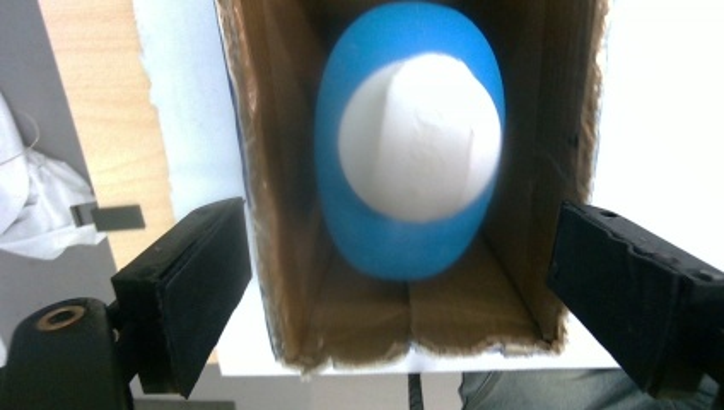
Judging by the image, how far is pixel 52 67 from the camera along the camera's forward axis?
3.018 ft

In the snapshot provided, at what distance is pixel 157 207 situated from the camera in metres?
0.313

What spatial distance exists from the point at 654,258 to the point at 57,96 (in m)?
1.243

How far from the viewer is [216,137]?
0.277 metres

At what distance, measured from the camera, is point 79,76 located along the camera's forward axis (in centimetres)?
28.4

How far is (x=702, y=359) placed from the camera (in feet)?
0.204

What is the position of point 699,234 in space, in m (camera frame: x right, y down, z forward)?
(0.245, 0.021, 0.267)

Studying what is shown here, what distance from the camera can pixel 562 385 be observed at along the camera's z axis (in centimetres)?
43.3

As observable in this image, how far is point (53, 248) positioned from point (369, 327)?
127.2 cm

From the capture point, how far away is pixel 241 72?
10.3 centimetres

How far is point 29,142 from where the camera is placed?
0.977 metres

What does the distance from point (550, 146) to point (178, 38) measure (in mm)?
257

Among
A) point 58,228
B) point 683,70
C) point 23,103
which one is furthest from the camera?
point 58,228

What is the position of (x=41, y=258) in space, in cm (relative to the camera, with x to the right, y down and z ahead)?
(-92.6, 15.4, 106.1)

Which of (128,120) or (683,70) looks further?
(128,120)

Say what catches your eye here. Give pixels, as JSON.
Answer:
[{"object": "blue-and-white ball", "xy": [410, 140]}]

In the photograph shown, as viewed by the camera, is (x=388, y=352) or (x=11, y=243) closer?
(x=388, y=352)

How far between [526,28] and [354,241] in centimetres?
9.8
